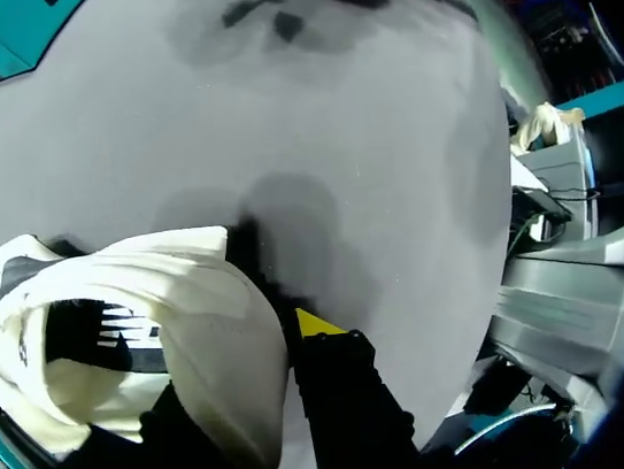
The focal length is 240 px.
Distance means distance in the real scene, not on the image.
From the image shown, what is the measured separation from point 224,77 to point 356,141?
11.6 cm

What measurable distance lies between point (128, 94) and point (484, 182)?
1.160 ft

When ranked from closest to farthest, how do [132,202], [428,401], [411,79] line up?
[132,202] < [411,79] < [428,401]

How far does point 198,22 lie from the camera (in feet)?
0.46

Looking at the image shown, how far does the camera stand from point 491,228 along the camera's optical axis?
0.711ft

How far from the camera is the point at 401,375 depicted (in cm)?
19.8

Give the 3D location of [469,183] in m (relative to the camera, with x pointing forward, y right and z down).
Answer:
(0.206, 0.162, -0.049)

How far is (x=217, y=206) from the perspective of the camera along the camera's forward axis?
6.16 inches

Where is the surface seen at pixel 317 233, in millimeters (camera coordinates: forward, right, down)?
(173, 4, 0)

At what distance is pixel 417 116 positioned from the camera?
0.622ft

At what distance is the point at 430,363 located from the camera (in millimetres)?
206

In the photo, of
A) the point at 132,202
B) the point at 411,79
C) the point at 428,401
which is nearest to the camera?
the point at 132,202

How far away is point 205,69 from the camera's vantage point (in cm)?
14.7

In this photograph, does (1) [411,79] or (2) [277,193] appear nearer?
(2) [277,193]

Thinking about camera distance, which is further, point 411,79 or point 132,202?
point 411,79

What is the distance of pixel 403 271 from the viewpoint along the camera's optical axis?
0.626ft

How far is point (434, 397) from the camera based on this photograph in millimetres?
214

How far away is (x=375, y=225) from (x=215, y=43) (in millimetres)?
204

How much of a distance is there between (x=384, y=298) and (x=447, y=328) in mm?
94

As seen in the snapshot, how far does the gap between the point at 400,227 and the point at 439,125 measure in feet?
0.36

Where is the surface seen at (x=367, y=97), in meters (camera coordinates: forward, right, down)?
(0.178, 0.049, -0.114)

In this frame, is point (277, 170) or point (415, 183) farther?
point (415, 183)

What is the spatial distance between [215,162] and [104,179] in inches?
3.77
